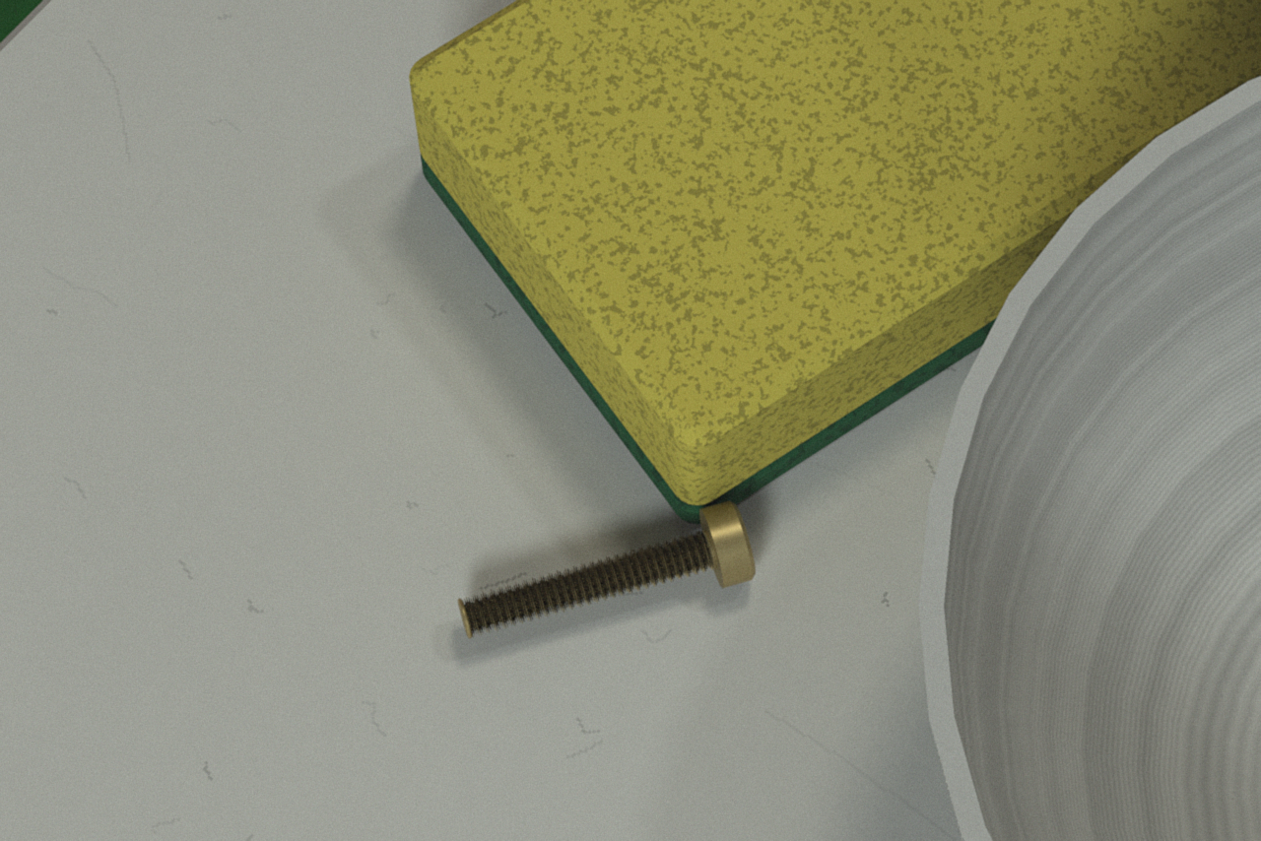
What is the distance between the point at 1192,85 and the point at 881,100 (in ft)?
0.14

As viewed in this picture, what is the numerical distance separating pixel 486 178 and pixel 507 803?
86 millimetres

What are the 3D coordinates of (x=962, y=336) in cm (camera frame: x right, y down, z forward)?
(4.6, -1.2, 56.9)

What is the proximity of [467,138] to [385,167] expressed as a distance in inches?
1.38

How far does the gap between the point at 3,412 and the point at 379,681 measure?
0.224 feet

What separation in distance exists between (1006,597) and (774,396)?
45 millimetres

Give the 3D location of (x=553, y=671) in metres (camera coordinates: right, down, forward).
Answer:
(-0.011, 0.035, 0.561)

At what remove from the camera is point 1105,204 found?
0.51 metres

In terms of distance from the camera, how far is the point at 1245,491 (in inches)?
21.81

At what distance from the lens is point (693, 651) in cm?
56.2

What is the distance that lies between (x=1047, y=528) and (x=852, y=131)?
0.07 m

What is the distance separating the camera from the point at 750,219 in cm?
55.4

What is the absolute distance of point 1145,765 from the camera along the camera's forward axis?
21.32 inches

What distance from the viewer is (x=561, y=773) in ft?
1.82

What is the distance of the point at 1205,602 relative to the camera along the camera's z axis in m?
0.55

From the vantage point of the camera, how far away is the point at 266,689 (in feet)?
1.84

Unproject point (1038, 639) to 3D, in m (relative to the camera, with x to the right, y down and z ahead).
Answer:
(0.053, 0.029, 0.530)

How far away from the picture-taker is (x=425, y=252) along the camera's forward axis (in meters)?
0.59
